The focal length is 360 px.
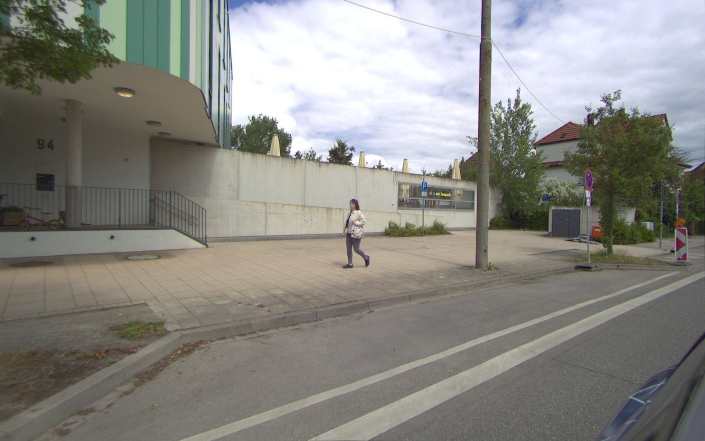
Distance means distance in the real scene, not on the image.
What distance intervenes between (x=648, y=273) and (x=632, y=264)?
4.83 feet

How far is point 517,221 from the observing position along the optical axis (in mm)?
28924

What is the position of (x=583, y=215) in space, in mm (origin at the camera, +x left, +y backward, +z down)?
(-13430, -20798, -69)

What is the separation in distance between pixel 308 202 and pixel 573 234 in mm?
15633

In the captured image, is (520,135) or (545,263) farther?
(520,135)

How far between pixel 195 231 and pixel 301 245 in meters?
3.58

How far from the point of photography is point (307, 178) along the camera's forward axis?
16830mm

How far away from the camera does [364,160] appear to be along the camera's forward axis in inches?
917

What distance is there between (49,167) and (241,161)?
606cm

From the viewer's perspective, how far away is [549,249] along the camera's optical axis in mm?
14309

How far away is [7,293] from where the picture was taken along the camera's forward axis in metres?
5.24

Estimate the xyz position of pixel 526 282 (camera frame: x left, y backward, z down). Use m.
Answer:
(-4.13, -8.45, 1.47)

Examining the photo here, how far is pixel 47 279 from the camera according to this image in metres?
6.10

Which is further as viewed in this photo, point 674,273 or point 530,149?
point 530,149

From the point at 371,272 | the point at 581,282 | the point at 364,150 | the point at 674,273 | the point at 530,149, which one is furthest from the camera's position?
the point at 530,149

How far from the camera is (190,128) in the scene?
1180 centimetres

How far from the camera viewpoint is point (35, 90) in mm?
3821

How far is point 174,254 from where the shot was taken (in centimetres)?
913

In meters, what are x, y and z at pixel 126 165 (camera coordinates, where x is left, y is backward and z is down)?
(7.42, -12.21, -1.65)

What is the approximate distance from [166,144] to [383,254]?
8560 mm

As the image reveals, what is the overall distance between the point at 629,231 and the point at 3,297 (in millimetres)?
24271

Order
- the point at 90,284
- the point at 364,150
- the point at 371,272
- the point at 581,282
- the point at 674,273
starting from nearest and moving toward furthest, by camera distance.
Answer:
1. the point at 90,284
2. the point at 371,272
3. the point at 581,282
4. the point at 674,273
5. the point at 364,150

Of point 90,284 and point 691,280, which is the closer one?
point 90,284
